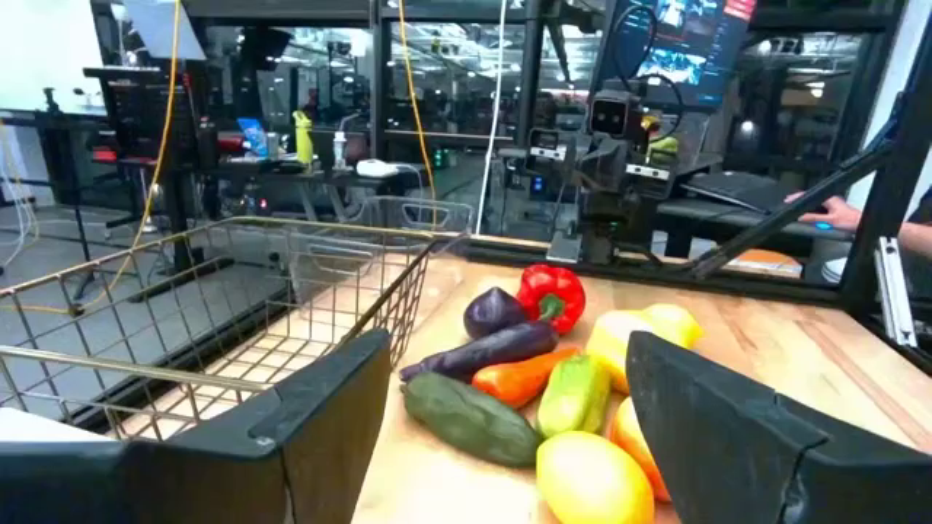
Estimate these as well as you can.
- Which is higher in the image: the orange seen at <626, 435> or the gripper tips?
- the gripper tips
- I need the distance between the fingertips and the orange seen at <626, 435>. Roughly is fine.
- 258 millimetres
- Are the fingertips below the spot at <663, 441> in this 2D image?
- no
